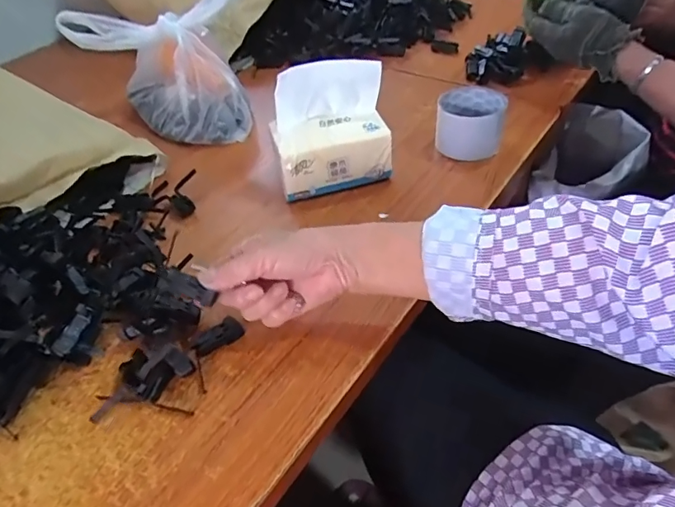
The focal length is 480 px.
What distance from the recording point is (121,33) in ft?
2.188

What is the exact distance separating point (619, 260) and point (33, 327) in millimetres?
457

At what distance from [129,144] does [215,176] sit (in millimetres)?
126

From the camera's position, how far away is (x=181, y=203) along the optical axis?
0.579 metres

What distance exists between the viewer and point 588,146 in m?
0.861

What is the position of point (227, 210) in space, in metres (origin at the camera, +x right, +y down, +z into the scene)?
(-0.135, -0.053, 0.592)

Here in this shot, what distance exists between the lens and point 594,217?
1.051 ft

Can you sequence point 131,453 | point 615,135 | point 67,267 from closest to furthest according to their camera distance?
1. point 131,453
2. point 67,267
3. point 615,135

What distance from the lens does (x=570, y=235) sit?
0.330 m

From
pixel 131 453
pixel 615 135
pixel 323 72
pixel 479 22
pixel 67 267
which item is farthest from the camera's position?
pixel 479 22

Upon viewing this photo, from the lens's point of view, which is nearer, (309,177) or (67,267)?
(67,267)

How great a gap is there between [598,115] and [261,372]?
75.9cm

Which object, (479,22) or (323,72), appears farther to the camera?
(479,22)

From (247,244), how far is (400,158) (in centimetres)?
29.4

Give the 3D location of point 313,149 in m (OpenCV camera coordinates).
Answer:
(-0.026, -0.117, 0.542)

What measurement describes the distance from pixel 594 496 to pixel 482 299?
0.146 metres

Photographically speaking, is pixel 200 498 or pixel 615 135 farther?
pixel 615 135

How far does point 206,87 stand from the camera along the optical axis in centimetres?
66.2

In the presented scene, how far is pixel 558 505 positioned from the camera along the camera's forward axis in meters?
0.318

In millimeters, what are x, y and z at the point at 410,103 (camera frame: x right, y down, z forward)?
(110, -226, 728)

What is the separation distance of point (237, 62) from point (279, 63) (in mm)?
77

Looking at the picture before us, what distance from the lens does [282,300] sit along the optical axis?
403 millimetres

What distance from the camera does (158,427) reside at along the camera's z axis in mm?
388
